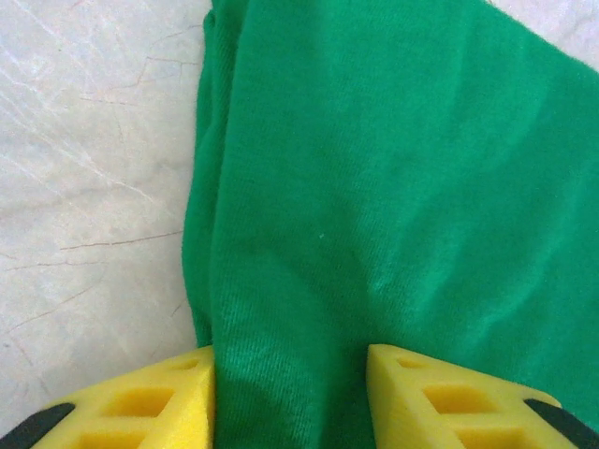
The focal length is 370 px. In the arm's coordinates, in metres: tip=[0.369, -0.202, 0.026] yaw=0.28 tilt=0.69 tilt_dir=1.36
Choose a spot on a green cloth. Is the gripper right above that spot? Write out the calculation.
Green cloth: at (396, 186)
Where the gripper would land: (297, 364)
Error right in the image: about 0.032 m
Error up in the image: about 0.048 m
Image right, in the arm's axes = (cos(yaw), sin(yaw)) = (cos(0.28), sin(0.28)) = (0.961, 0.276)
Image up, in the arm's axes = (-sin(yaw), cos(yaw)) = (-0.276, 0.961)
Move = error right * image right + error up * image up = 0.032 * (0.961, 0.276) + 0.048 * (-0.276, 0.961) = (0.018, 0.055) m
Goal = tip + move = (0.369, -0.202) + (0.018, 0.055) = (0.387, -0.147) m
Length of the move = sqrt(0.018^2 + 0.055^2) = 0.058 m
Lined up (within 0.02 m)? 0.058 >= 0.02, so no
